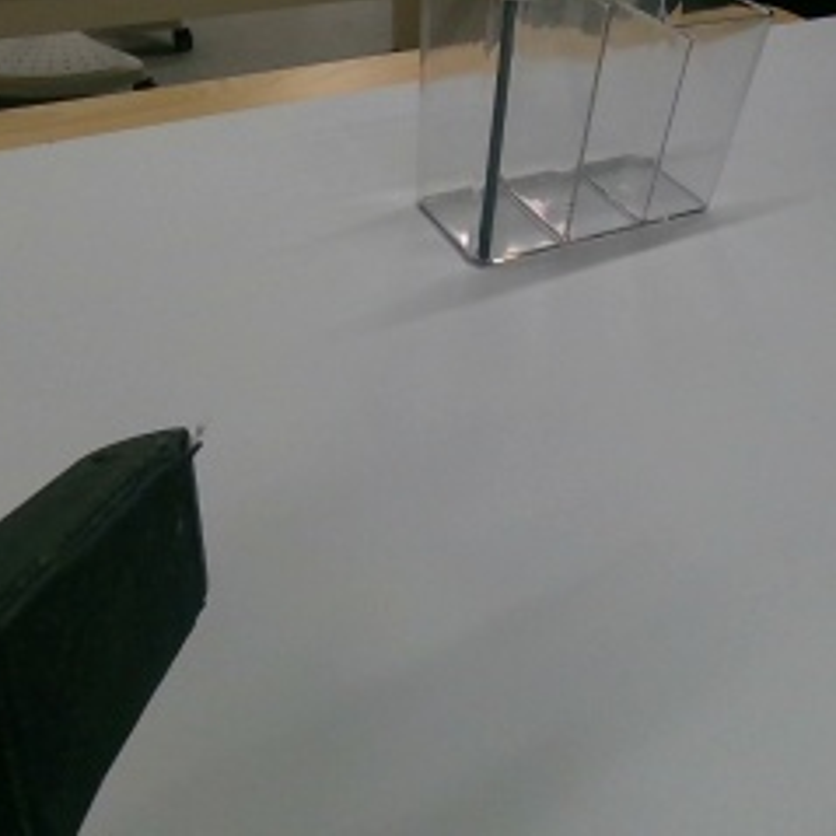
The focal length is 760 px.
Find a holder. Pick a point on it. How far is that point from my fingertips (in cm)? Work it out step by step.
Where the fingertips would meet: pixel (532, 459), depth ≈ 11.2 cm
Holder: pixel (631, 117), depth ≈ 28.8 cm
Forward = object depth − fingertip depth = 28.8 − 11.2 = 17.6 cm
Right of the fingertips ≈ 5.5 cm
Down from the fingertips ≈ -12.0 cm
Distance = √(forward² + right² + down²) = √(17.6² + 5.5² + (-12.0)²) = 22.0 cm
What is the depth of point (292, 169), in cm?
35.1
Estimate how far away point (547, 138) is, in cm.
27.6
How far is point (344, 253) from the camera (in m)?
0.307
